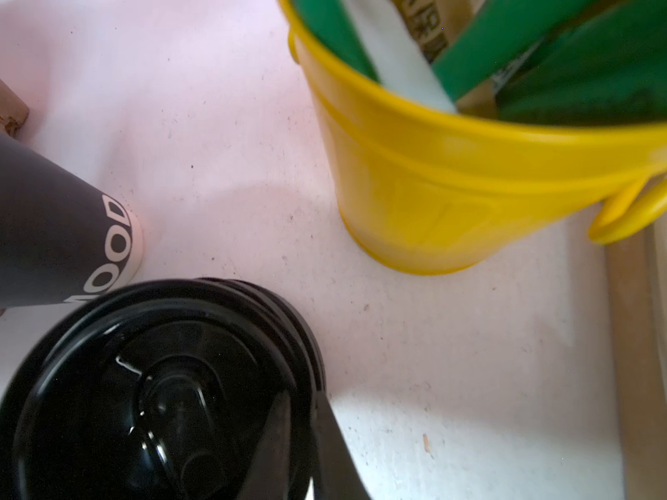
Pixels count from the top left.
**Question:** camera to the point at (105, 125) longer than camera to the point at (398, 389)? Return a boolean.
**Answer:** true

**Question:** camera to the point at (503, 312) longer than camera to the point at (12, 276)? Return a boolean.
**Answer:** true

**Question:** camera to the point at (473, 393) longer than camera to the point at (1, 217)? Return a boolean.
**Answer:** true

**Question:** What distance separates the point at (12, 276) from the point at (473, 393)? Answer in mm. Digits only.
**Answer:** 208

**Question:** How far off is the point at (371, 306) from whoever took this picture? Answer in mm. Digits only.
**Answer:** 152

